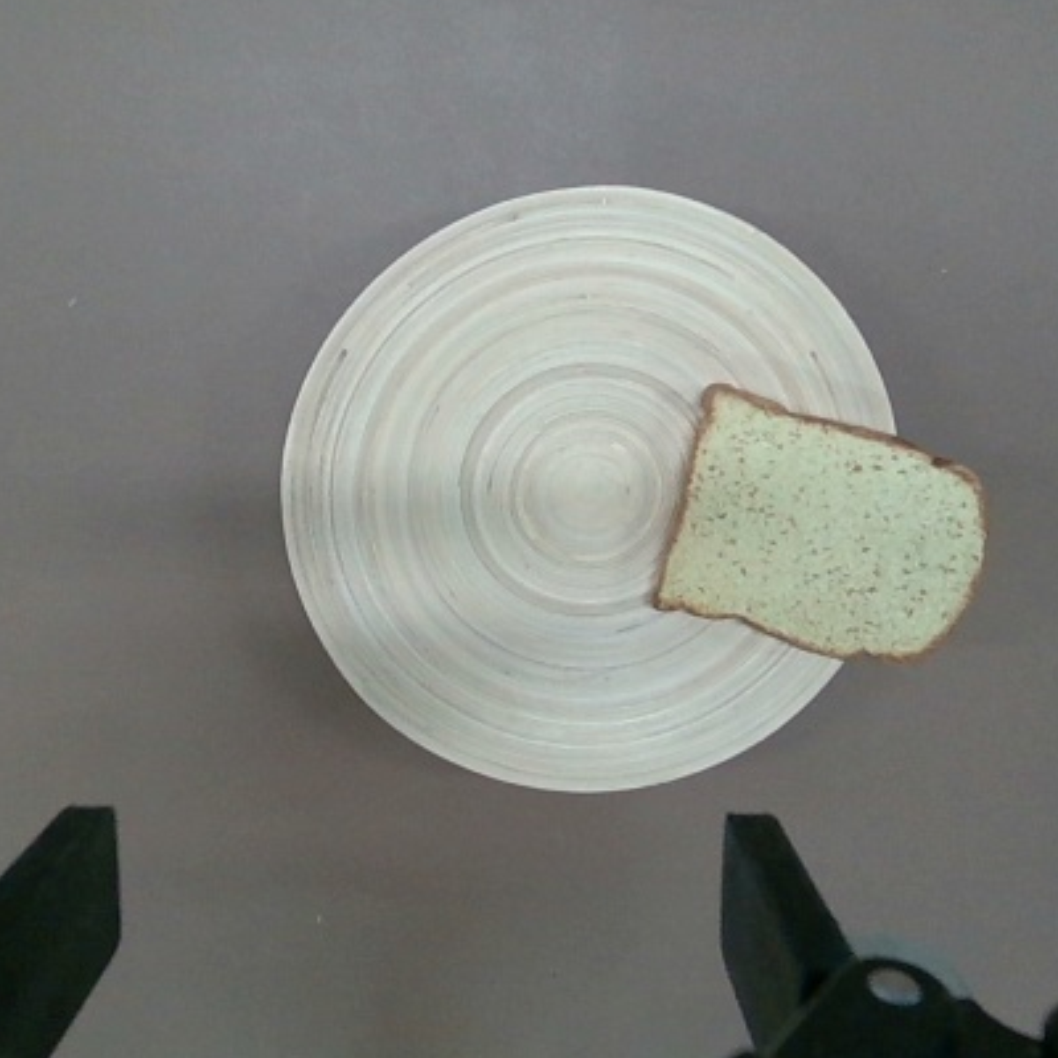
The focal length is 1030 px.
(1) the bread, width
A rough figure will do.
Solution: about 14cm
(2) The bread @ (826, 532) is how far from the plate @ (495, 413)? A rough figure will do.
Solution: about 17cm
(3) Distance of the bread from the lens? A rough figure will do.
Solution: about 49cm
